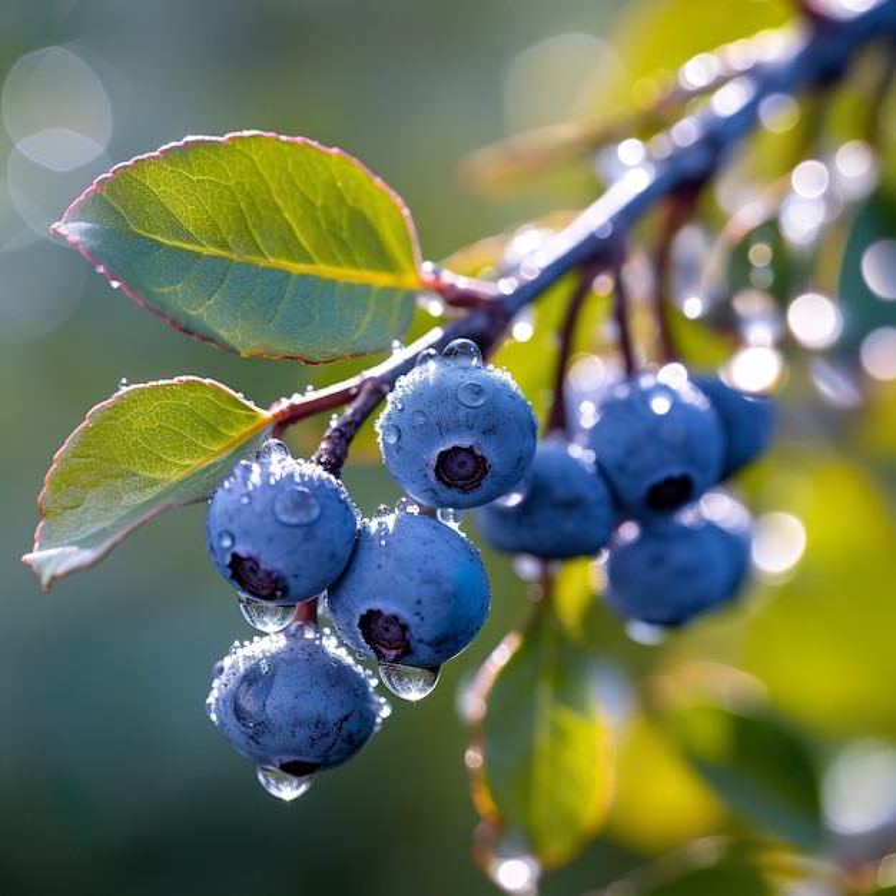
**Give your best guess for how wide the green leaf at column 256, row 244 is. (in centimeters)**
1.8 cm

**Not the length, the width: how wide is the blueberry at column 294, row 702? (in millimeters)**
14 mm

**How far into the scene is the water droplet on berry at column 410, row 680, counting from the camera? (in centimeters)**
13.6 cm

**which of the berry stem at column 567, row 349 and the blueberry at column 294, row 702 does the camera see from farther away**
the berry stem

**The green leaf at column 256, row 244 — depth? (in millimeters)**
139 mm

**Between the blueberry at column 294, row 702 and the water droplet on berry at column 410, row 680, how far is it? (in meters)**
0.010 m

